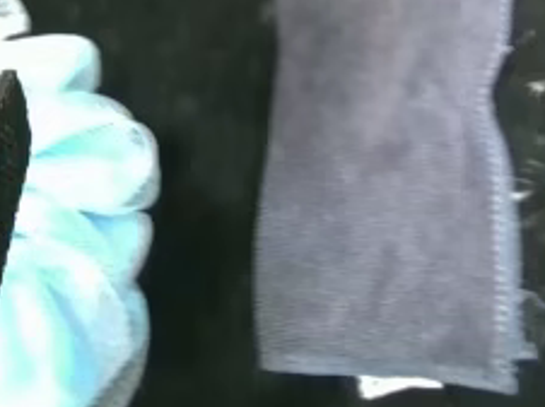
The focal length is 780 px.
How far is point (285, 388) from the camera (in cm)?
25.5
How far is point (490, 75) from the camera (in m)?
0.275
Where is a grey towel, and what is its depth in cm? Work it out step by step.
Location: (389, 227)
Endpoints: (273, 119), (495, 119)
Size in pixels = 495 − 273 = 222 px
Physical size ≈ 7.8 cm
Distance = focal length × physical size / size in pixels = 780 × 7.8 / 222 = 27.4 cm
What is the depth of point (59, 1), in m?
0.275
